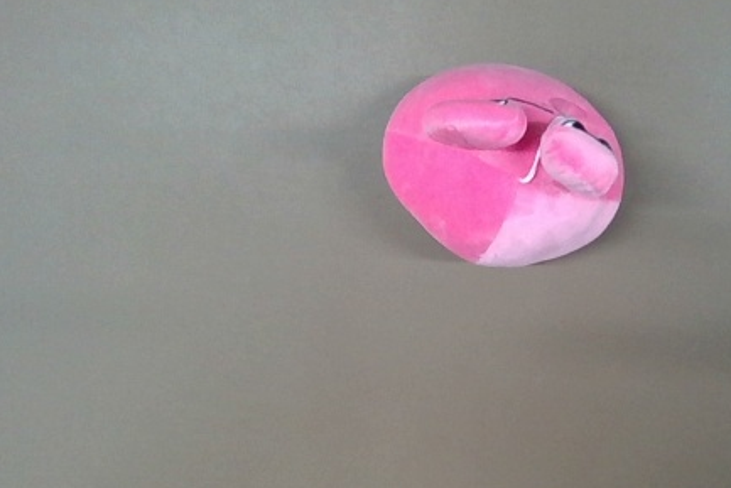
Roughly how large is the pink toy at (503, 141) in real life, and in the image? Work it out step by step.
Actual size ≈ 14.1 cm
Edges: (503, 66), (503, 265)
Apparent size = 265 − 66 = 199 px
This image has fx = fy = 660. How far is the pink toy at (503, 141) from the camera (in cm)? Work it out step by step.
Distance = focal length × actual size ÷ apparent size = 660 × 14.1 ÷ 199 = 46.8 cm
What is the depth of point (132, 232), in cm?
61.8
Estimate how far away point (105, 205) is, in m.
0.613
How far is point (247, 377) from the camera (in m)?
0.648
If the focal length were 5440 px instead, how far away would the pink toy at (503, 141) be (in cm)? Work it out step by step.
Distance = focal length × actual size ÷ apparent size = 5440 × 14.1 ÷ 199 = 385.4 cm
